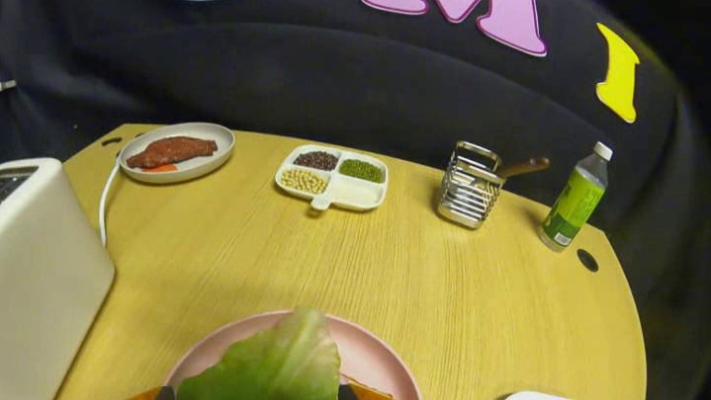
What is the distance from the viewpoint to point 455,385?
9.64 inches

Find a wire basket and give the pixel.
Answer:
[470, 185]

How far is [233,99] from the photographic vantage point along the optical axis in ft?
2.06

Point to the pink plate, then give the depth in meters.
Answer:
(380, 360), 0.242 meters

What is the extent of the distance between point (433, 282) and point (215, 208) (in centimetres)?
30.2

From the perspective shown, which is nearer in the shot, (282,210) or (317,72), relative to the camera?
(282,210)

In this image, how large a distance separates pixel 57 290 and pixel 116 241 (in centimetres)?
16.7

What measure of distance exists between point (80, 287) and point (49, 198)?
0.10 m

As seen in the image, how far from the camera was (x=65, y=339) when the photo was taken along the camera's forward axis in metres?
0.16

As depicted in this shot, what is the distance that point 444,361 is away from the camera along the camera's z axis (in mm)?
267

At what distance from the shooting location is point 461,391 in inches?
9.43

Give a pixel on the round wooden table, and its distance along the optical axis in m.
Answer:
(488, 312), 0.338 m

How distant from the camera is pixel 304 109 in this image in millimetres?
637

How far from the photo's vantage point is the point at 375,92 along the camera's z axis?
23.94 inches

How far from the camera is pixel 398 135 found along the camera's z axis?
2.157 feet

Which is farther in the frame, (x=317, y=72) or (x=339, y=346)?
(x=317, y=72)

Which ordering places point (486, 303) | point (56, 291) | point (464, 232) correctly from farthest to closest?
1. point (464, 232)
2. point (486, 303)
3. point (56, 291)

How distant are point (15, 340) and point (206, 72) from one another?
0.65 meters

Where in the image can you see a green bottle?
(577, 198)

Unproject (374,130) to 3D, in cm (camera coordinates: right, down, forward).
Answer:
(4.4, -16.2, 65.6)

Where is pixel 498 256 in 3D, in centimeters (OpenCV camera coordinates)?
(21.4, 8.0, 43.9)

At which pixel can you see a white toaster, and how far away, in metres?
[15, 291], 0.118 metres
